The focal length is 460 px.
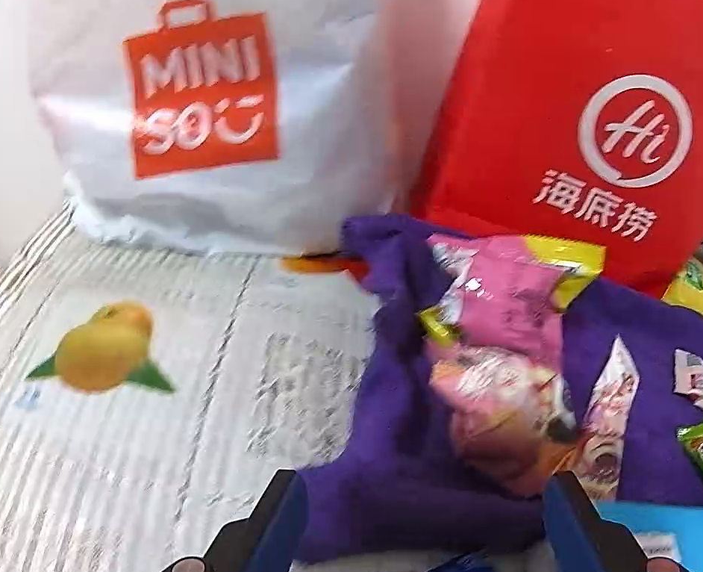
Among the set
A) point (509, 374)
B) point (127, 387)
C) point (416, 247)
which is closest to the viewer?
point (509, 374)

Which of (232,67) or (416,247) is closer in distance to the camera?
(232,67)

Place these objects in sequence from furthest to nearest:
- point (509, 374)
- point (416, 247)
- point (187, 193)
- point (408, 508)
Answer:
point (416, 247) → point (187, 193) → point (509, 374) → point (408, 508)

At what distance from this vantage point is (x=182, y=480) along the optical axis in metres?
0.176

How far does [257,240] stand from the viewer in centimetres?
29.9

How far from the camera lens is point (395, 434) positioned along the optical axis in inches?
6.92

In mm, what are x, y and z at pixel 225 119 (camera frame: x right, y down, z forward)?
(-72, -93, 237)

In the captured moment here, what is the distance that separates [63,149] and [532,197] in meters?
0.317

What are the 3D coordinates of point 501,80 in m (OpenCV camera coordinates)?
(0.085, -0.129, 0.250)

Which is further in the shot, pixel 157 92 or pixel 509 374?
pixel 157 92

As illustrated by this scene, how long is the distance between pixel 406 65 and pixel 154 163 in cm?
21.1

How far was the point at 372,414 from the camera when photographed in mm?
182

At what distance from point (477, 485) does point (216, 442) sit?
122 mm

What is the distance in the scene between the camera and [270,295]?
27.9 centimetres

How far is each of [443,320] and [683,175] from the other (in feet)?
0.700

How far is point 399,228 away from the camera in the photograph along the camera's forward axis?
11.60 inches

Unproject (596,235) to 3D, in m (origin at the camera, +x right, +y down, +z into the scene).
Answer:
(0.179, -0.043, 0.306)

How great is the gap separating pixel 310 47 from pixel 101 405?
0.201 m

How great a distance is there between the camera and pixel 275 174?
0.257m

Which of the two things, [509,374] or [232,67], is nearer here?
[509,374]

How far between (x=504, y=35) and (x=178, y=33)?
18.0 cm

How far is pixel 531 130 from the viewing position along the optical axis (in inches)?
10.50

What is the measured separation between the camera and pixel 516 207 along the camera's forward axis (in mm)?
303
